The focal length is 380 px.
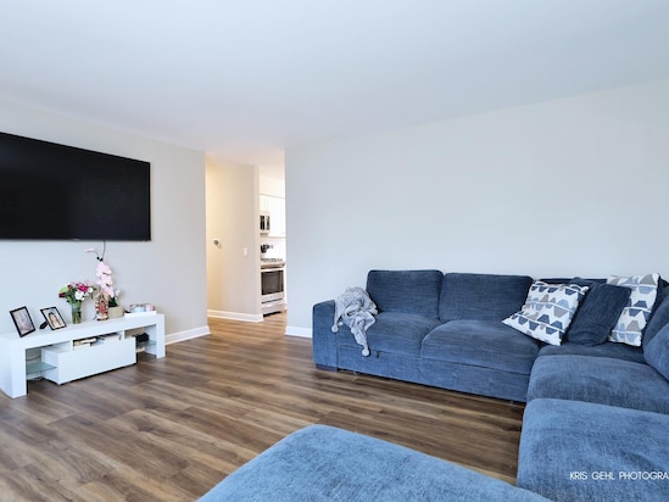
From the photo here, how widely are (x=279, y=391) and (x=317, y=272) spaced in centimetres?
200

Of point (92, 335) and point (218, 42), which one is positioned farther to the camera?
point (92, 335)

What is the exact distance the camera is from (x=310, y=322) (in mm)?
4924

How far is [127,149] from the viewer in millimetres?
4313

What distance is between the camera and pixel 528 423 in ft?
5.01

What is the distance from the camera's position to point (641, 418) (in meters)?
1.44

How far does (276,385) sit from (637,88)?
3.89 metres

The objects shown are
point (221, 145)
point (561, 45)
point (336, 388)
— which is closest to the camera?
point (561, 45)

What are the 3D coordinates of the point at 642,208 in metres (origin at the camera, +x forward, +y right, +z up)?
(3.14, 2.55, 0.35)

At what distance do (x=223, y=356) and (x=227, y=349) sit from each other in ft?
0.99

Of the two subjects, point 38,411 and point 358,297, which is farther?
point 358,297

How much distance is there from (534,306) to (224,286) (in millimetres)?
4732

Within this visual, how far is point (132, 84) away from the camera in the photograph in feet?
10.00

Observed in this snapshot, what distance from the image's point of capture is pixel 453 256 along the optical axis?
3.96 m

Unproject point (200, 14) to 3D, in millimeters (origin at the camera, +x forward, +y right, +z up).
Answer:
(2151, -751, 1328)

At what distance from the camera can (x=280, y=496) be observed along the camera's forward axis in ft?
3.28

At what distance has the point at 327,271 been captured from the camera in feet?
15.7

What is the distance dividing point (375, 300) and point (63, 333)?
2.88 metres

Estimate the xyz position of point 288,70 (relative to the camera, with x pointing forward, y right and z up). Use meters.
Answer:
(2.84, -0.34, 1.34)

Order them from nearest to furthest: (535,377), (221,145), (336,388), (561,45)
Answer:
(535,377) < (561,45) < (336,388) < (221,145)

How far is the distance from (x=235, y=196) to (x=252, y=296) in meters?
1.59

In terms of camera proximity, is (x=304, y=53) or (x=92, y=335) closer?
(x=304, y=53)

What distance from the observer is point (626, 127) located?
3.19 meters
